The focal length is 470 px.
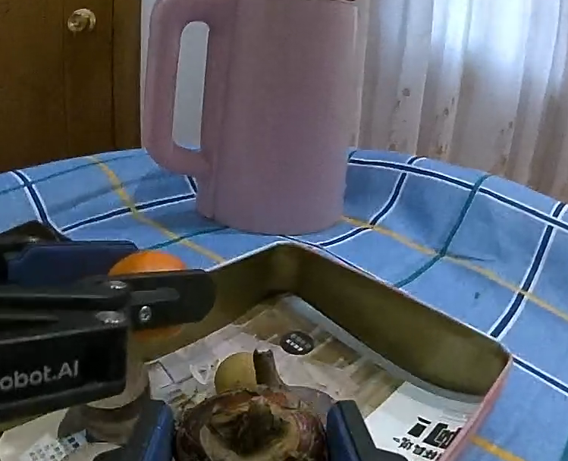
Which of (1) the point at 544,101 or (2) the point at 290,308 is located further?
(1) the point at 544,101

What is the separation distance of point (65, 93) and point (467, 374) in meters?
1.012

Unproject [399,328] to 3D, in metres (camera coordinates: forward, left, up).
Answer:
(0.238, -0.062, -0.051)

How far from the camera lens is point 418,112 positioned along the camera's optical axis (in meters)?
1.034

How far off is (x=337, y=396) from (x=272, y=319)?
68 mm

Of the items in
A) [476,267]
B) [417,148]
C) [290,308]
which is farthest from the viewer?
[417,148]

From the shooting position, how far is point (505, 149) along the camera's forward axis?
45.25 inches

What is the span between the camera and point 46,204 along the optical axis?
384 millimetres

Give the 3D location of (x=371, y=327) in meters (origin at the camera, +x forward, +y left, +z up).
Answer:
(0.252, -0.049, -0.053)

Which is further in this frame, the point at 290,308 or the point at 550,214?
the point at 550,214

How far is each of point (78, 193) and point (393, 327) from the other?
310mm

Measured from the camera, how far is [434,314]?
0.221 meters

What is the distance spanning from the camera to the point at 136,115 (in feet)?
3.401

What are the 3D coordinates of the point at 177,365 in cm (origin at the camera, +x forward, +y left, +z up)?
(22.9, 5.5, -7.0)

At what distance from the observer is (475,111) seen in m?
1.141

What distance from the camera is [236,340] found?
0.254 metres

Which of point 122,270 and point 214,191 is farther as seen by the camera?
point 214,191

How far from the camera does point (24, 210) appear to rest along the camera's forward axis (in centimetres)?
37.0

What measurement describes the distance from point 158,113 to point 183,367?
212mm

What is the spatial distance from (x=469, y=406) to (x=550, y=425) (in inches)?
2.17

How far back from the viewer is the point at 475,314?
304mm

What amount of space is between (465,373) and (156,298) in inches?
6.25

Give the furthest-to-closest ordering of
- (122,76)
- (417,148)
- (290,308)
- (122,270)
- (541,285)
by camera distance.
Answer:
(417,148)
(122,76)
(541,285)
(290,308)
(122,270)
